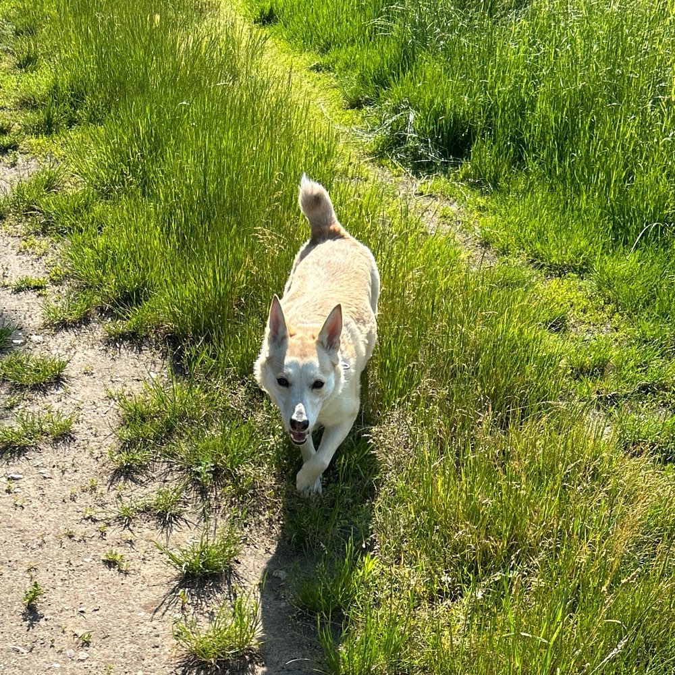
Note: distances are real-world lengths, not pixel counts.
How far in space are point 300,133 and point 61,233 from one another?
2.19 metres

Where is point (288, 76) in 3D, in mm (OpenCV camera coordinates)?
(-527, -2809, 7941)

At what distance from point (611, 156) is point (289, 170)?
2.51 meters

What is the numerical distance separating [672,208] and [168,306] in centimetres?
365

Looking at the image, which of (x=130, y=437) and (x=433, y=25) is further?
(x=433, y=25)

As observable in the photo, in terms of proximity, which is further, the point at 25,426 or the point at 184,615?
the point at 25,426

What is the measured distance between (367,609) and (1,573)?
1.61 metres

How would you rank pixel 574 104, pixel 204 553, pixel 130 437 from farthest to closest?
pixel 574 104
pixel 130 437
pixel 204 553

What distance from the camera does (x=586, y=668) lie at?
9.01ft

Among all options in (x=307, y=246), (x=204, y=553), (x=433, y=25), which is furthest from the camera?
(x=433, y=25)

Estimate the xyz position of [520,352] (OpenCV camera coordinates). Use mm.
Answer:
(1071, 85, 4328)

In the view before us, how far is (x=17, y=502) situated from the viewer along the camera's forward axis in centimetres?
357

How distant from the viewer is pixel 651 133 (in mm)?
5738

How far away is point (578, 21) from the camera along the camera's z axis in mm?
6836

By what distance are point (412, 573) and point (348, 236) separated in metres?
2.34

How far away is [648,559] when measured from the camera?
10.7ft

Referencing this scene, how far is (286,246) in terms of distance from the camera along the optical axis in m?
5.04

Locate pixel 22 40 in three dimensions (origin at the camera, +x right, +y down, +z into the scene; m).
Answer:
(-3.43, -3.24, 8.03)

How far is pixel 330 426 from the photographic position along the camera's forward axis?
383cm

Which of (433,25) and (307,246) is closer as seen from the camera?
(307,246)

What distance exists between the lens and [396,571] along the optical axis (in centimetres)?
335

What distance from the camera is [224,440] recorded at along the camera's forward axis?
388cm

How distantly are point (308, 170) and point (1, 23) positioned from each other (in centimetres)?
502
